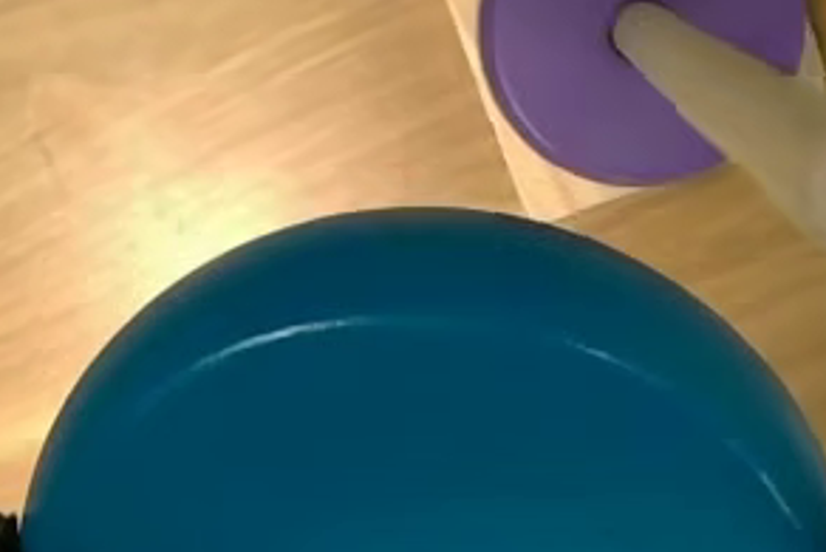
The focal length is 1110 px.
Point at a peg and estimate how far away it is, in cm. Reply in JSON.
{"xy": [773, 125], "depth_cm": 13.6}
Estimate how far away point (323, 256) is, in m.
0.081
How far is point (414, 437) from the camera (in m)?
0.078
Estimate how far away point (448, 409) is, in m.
0.077
